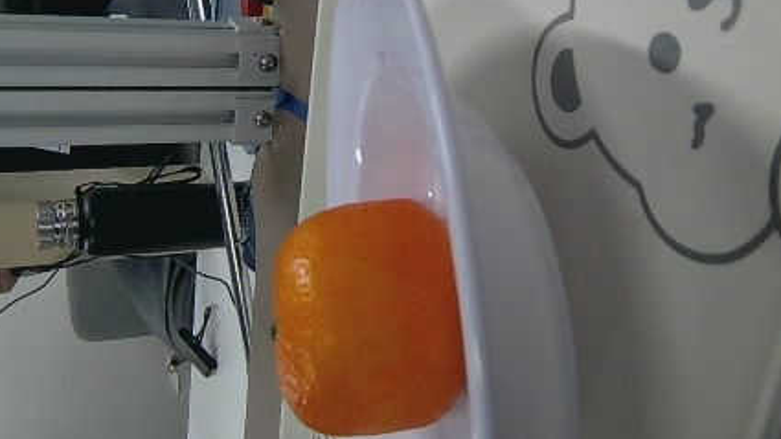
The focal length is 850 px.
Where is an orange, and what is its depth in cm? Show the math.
Pixel: (368, 346)
Edges: (349, 204), (380, 432)
Size in the image = √((380 − 349)² + (432 − 204)²) = 230 px
True size ≈ 5.4 cm
Distance = focal length × true size ÷ size in the image = 850 × 5.4 ÷ 230 = 20.0 cm
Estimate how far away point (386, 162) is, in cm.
26.6
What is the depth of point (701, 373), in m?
0.180
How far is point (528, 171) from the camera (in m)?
0.240
